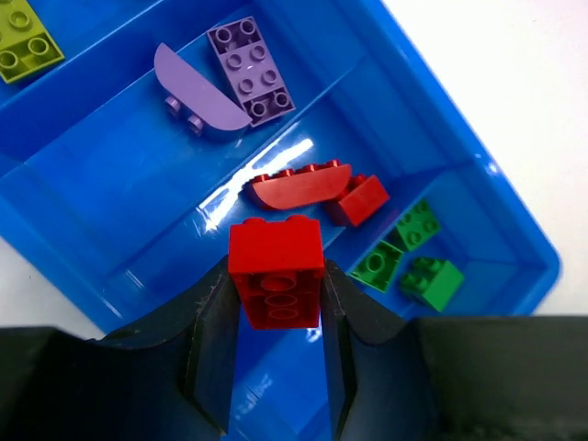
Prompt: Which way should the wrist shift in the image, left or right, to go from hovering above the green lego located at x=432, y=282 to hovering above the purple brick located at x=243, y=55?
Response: left

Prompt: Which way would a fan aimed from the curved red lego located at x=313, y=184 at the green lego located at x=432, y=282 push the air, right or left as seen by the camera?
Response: right

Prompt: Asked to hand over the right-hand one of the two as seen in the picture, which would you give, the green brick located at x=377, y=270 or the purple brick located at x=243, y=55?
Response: the green brick

